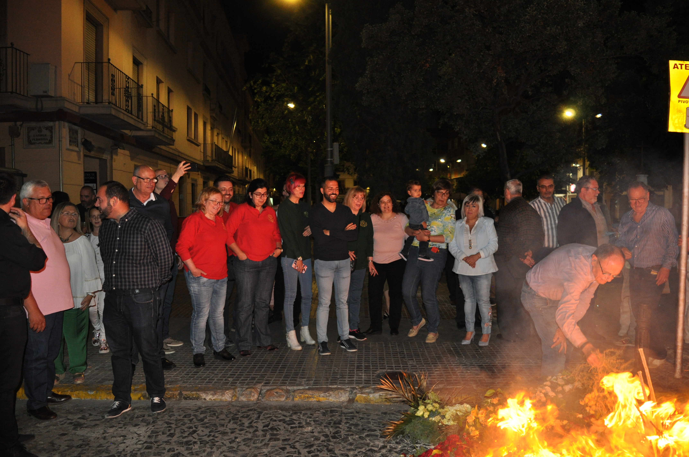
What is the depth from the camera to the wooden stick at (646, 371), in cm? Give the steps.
Edge pixels: (640, 348), (654, 401)
Actual size parallel to the image plane ≈ 32.1 cm
Size in pixels = sqrt((654 - 640)^2 + (401 - 348)^2) = 55 px
Focal length ≈ 490 px
Depth = focal length * actual size / size in pixels = 490 * 32.1 / 55 = 286.0 cm
